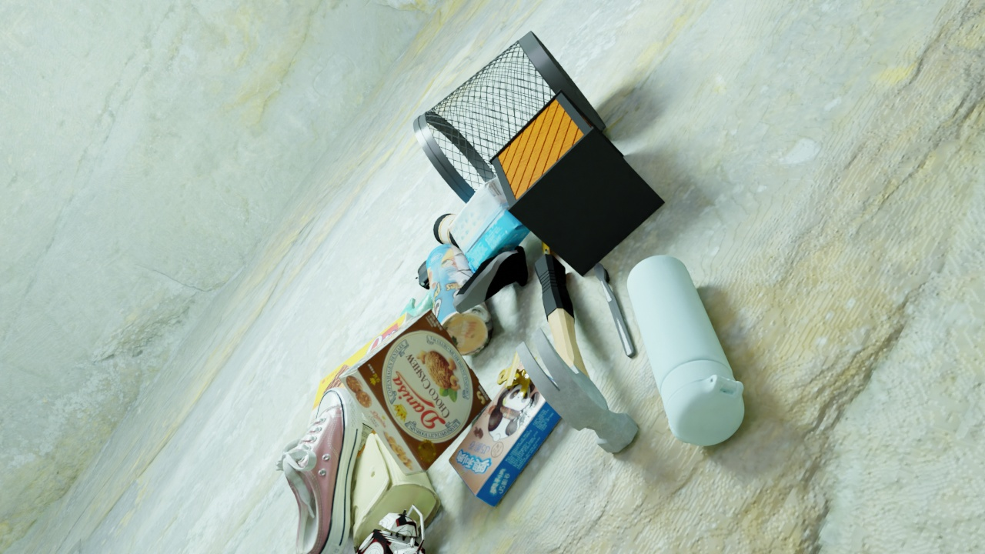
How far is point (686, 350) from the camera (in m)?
0.628
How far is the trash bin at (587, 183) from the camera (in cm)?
93.6
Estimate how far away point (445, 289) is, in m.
1.024
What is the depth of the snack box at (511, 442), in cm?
80.1
